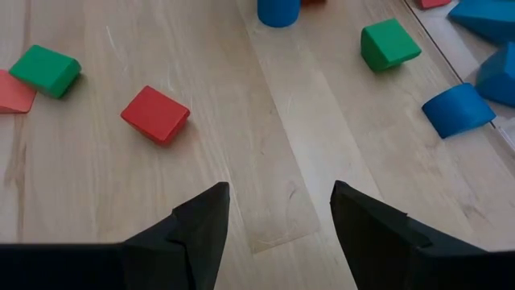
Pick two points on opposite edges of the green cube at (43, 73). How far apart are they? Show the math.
Real span ~ 3.1 cm
Edge pixels: (35, 88), (55, 52)
Span in the image = sqrt((55 - 35)**2 + (88 - 52)**2) = 41 px
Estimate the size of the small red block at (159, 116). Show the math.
Real span ~ 3.9 cm
Edge pixels: (134, 99), (178, 130)
Span in the image = sqrt((178 - 134)**2 + (130 - 99)**2) = 54 px
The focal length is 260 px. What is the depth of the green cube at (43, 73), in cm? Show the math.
Depth = focal length * real span / span in the image = 260 * 3.1 / 41 = 19.7 cm
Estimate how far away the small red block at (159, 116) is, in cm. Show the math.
Depth = focal length * real span / span in the image = 260 * 3.9 / 54 = 18.8 cm
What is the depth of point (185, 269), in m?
0.058
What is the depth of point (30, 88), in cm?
20.6
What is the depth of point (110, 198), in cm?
17.8
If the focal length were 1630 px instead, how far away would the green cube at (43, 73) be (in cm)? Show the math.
Depth = focal length * real span / span in the image = 1630 * 3.1 / 41 = 123.2 cm
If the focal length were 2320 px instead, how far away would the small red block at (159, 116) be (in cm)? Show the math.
Depth = focal length * real span / span in the image = 2320 * 3.9 / 54 = 167.6 cm
